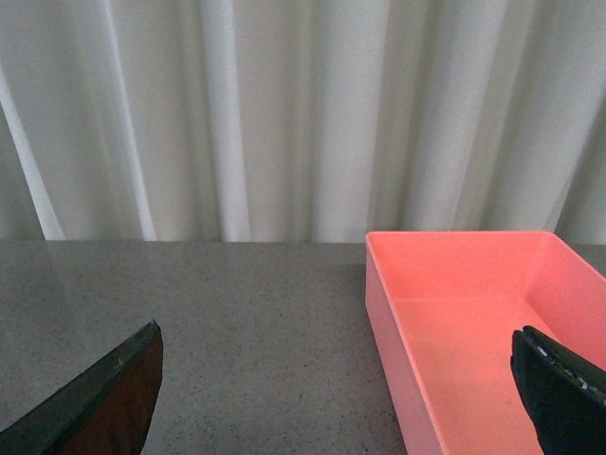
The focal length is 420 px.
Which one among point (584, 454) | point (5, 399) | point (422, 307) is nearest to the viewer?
point (584, 454)

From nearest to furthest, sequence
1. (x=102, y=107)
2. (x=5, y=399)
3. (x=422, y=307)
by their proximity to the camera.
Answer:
(x=5, y=399) → (x=422, y=307) → (x=102, y=107)

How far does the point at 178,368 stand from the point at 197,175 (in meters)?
0.332

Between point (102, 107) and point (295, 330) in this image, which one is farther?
point (102, 107)

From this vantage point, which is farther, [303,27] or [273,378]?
[303,27]

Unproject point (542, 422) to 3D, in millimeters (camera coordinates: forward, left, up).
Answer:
(88, -51, -41)

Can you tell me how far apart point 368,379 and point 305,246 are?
0.280 m

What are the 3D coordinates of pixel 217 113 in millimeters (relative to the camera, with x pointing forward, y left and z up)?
(602, 123, 163)

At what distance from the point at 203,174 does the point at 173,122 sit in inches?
3.82

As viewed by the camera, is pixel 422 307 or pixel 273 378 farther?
pixel 422 307

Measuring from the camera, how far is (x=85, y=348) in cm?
47.9

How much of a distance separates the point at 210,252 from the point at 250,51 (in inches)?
11.90

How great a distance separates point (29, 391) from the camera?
1.389 ft

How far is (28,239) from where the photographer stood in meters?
0.724

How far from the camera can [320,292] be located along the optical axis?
0.575 metres

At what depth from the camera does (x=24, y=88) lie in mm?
566

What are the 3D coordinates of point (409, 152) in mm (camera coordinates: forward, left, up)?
(675, -170, 120)

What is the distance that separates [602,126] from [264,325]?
23.20 inches

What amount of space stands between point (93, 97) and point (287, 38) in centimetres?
30.3

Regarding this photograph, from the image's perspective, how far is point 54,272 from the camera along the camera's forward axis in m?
0.608

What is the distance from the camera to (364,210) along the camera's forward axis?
0.674 metres

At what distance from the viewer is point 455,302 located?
0.557 metres

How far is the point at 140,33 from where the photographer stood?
541 millimetres
